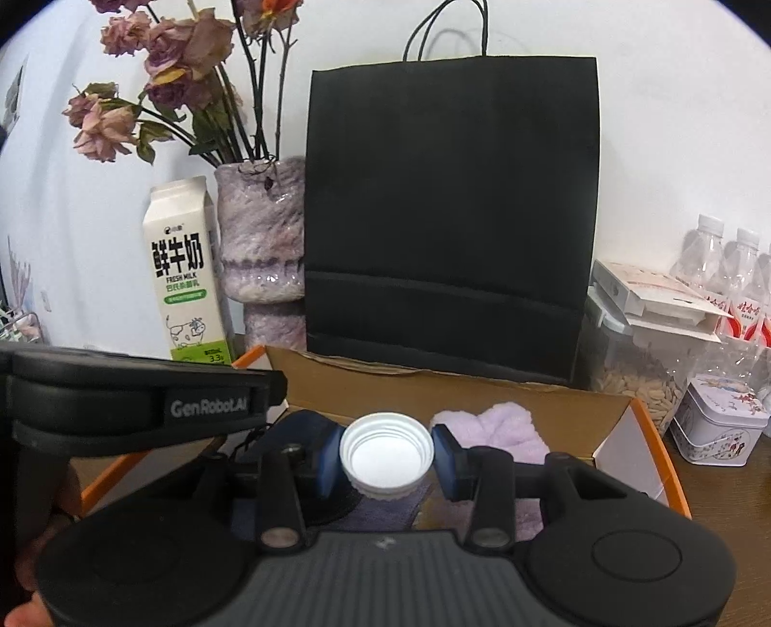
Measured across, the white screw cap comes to 3 cm.
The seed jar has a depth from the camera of 25 cm.
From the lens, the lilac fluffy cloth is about 17 cm away.
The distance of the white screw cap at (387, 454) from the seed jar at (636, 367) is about 24 cm.
